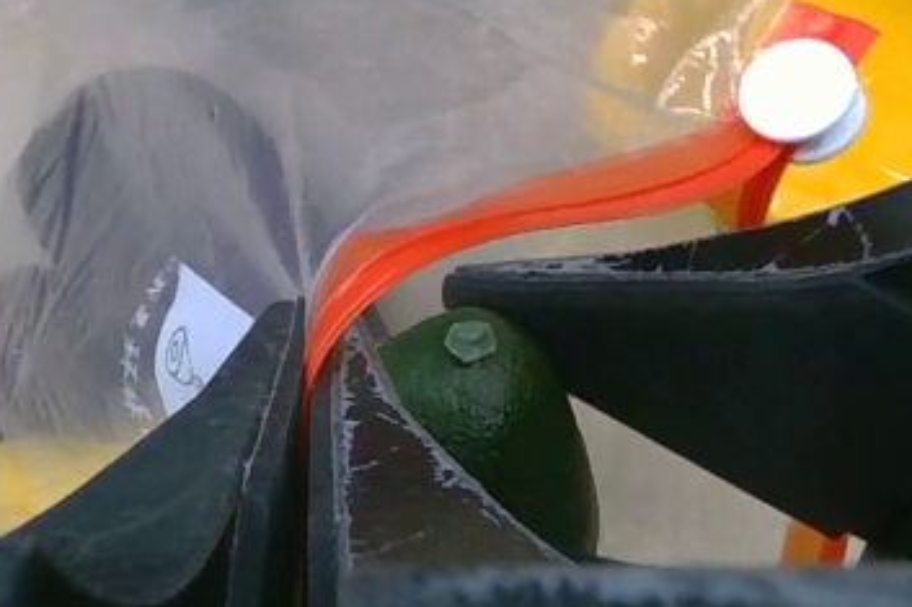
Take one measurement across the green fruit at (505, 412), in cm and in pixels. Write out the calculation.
Physical size ≈ 3.8 cm
Opposite edges: (419, 326), (595, 502)
Apparent size = √((595 - 419)² + (502 - 326)²) = 249 px
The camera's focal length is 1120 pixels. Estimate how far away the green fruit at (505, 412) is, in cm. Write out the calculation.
Depth = focal length × physical size / apparent size = 1120 × 3.8 / 249 = 17.1 cm
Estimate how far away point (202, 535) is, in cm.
7.6
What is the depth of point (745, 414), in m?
0.17
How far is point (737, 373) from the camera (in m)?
0.16
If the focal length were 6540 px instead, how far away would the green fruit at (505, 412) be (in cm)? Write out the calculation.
Depth = focal length × physical size / apparent size = 6540 × 3.8 / 249 = 99.8 cm
